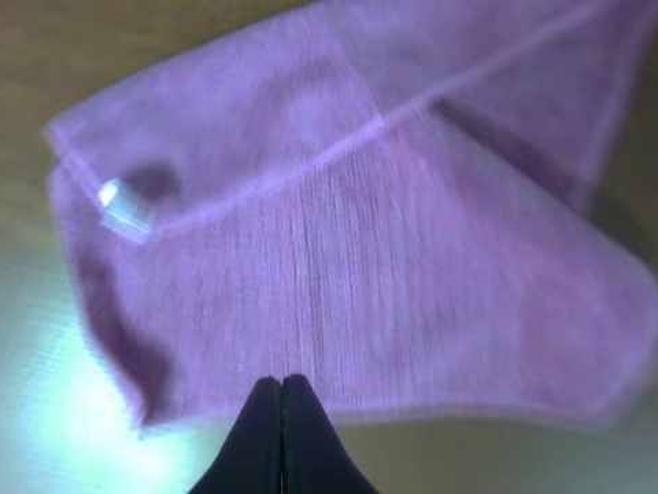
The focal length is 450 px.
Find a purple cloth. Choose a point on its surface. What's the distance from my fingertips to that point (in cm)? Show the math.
Where the fingertips would meet: pixel (274, 408), depth: about 9.5 cm
Purple cloth: pixel (354, 155), depth: about 23.4 cm
Forward = object depth - fingertip depth = 23.4 - 9.5 = 13.9 cm
Right of the fingertips: about 4.2 cm
Down from the fingertips: about -8.2 cm
Total distance = sqrt(forward^2 + right^2 + down^2) = sqrt(13.9^2 + 4.2^2 + (-8.2)^2) = 16.7 cm
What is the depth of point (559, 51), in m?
0.225
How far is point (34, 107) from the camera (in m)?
0.241
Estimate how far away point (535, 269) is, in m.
0.233
